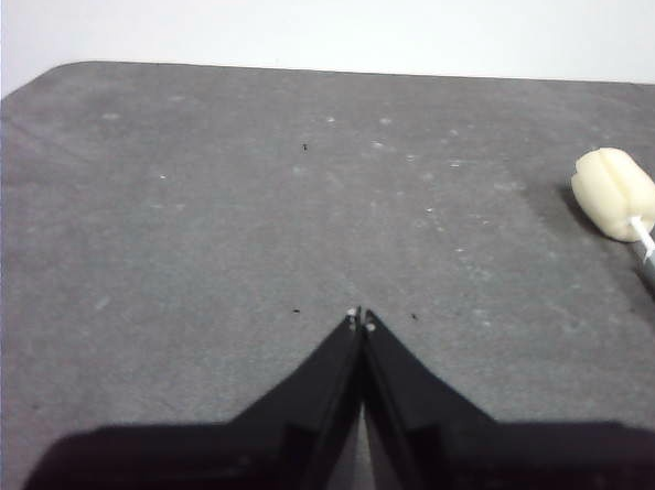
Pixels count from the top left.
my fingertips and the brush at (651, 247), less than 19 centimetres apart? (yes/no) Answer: no
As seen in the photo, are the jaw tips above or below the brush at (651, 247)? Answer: below
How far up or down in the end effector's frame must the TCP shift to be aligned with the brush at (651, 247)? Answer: 6.7 centimetres down
